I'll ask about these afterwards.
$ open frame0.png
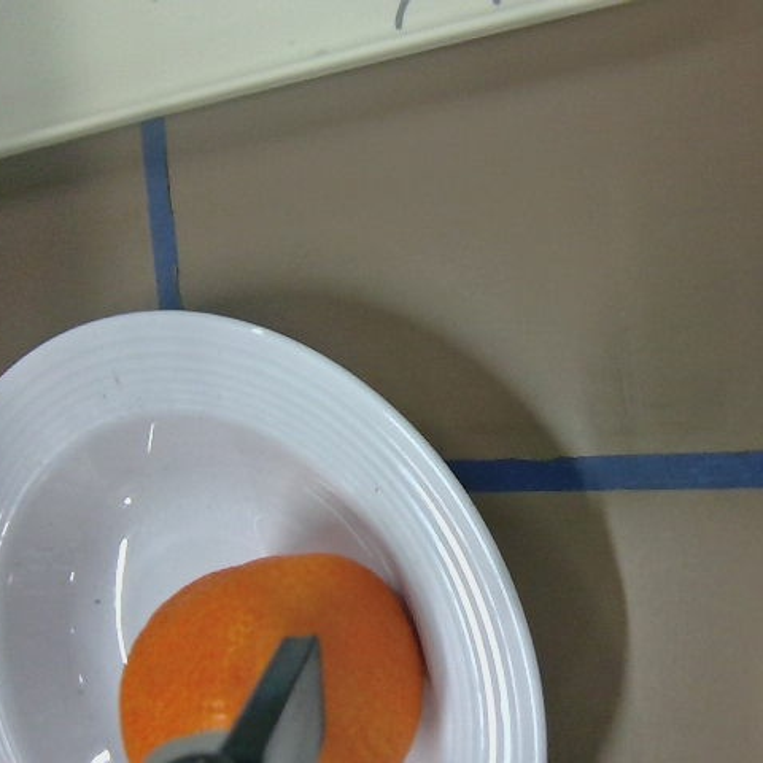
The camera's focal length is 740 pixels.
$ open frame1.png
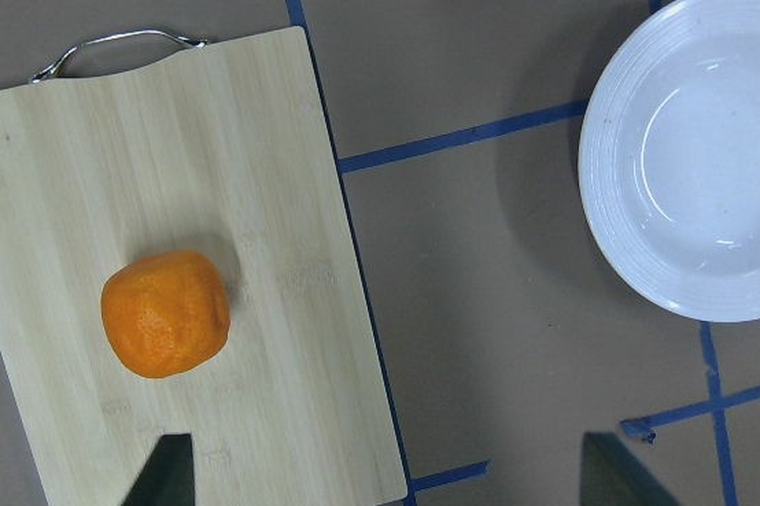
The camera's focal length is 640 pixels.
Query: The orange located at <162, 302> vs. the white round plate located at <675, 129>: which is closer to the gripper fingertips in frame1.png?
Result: The orange
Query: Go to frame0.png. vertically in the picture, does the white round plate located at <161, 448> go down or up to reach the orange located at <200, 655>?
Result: Down
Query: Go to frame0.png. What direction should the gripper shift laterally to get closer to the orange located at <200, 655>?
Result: Left
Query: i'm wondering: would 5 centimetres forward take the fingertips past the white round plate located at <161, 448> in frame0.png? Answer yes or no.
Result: No
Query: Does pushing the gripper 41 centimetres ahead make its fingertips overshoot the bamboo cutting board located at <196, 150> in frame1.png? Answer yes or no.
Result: Yes
